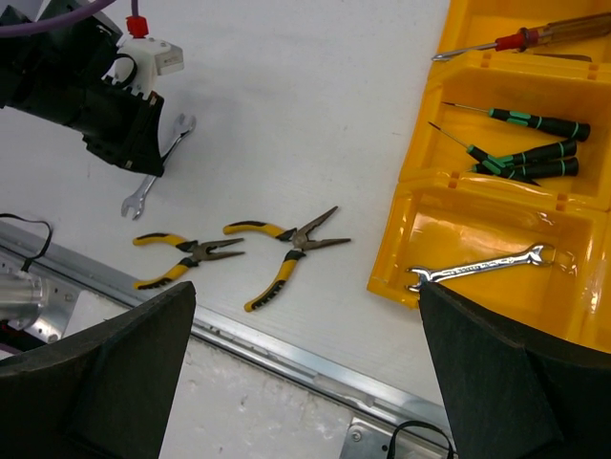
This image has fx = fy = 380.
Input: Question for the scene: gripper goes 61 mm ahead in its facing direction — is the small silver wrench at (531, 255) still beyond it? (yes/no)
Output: Yes.
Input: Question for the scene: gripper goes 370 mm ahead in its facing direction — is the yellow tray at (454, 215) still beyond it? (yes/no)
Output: No.
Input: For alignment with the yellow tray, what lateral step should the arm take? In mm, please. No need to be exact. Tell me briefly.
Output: That's 158 mm right.
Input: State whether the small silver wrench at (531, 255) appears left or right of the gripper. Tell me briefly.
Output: Right for the small silver wrench at (531, 255).
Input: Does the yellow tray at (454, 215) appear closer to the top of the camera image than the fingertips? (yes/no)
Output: Yes.
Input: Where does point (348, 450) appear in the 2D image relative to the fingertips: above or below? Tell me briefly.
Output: Point (348, 450) appears below the fingertips in the 2D image.
